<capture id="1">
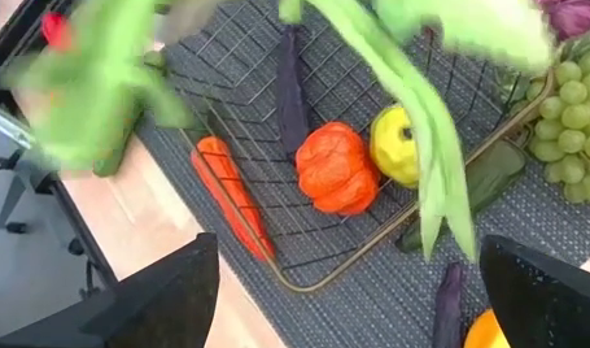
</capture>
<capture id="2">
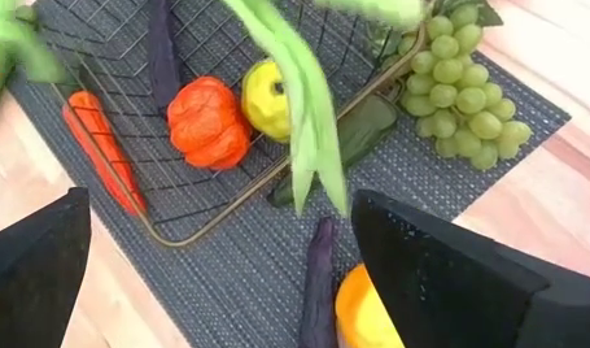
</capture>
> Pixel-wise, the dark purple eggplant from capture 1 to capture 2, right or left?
Left
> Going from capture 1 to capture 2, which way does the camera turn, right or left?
Right
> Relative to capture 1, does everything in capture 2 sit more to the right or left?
Left
